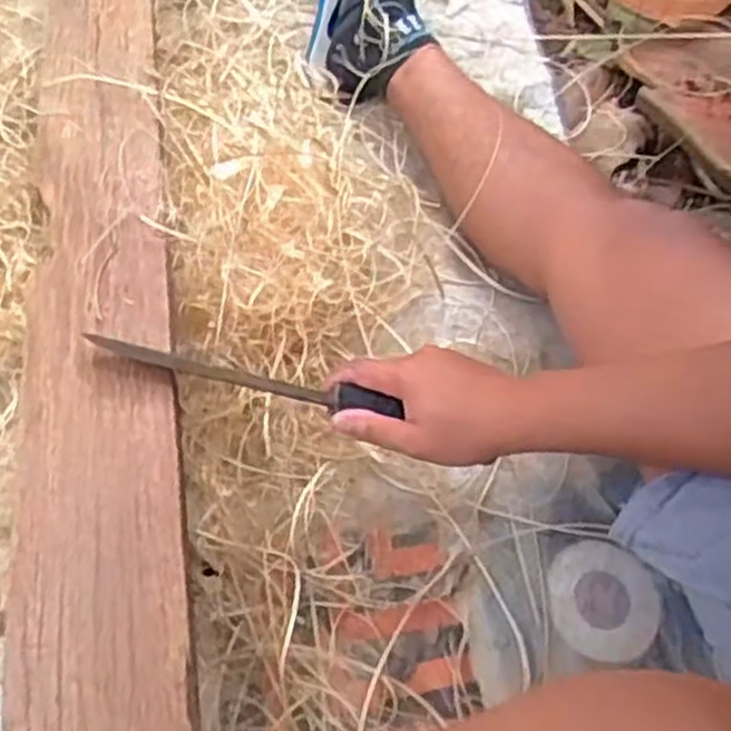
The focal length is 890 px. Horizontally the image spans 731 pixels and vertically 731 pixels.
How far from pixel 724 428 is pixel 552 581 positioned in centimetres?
22.2

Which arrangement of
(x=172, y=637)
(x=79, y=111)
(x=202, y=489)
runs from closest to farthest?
(x=172, y=637), (x=202, y=489), (x=79, y=111)

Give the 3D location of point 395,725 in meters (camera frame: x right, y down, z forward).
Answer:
(0.019, 0.237, 0.607)

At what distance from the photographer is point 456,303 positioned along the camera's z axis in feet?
2.619

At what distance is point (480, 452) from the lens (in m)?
0.616

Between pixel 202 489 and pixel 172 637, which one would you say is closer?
pixel 172 637

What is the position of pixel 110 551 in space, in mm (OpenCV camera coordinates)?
(-156, 112, 551)

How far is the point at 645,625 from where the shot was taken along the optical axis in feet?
2.212

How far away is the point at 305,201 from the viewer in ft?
2.480

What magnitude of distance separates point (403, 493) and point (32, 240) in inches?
15.79

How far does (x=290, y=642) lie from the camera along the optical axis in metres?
0.618

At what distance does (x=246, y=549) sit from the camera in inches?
25.60

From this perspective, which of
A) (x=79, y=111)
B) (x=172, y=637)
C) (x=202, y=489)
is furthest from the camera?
(x=79, y=111)

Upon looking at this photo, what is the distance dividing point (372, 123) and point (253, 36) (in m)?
0.175

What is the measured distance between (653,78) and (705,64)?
0.234 ft

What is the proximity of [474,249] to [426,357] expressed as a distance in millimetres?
214

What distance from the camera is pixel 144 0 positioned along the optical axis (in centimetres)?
87.7

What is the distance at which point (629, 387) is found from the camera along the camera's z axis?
0.567 m

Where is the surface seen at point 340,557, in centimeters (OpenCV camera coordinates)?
(-1.9, 13.9, 66.1)

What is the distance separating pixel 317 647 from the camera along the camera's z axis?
622 mm

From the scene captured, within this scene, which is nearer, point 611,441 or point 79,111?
point 611,441

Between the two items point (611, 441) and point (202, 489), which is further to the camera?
point (202, 489)

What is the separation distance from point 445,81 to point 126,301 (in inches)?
16.73
